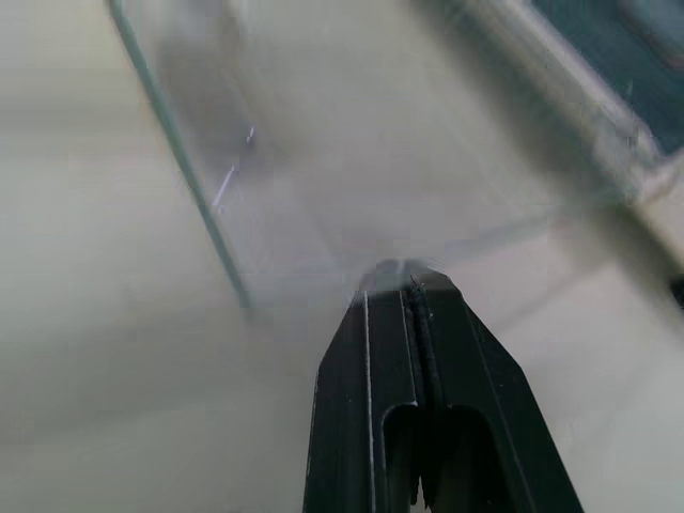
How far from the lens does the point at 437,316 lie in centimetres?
6.9

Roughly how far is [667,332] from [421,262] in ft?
0.365

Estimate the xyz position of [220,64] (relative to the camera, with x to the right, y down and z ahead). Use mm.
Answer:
(-38, -63, 137)

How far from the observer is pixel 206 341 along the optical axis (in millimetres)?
89

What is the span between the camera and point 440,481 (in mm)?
62

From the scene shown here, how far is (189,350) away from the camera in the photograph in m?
0.087

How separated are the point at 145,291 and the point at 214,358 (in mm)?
21

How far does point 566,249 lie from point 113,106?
0.523 feet

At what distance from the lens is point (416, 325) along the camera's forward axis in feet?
0.230

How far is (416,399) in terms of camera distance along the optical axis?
0.060 metres

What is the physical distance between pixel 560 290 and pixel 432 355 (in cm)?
10.5

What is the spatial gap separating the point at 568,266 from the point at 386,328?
0.115 meters

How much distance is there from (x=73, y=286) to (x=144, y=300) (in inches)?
0.56

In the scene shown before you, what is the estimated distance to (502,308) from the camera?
128 mm

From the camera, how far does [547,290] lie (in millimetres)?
144

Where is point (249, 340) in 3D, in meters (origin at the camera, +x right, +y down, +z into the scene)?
(-0.019, 0.018, 0.090)

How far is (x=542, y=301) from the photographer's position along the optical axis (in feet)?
0.458

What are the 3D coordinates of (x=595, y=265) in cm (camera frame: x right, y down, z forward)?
(10.0, 0.4, 16.2)
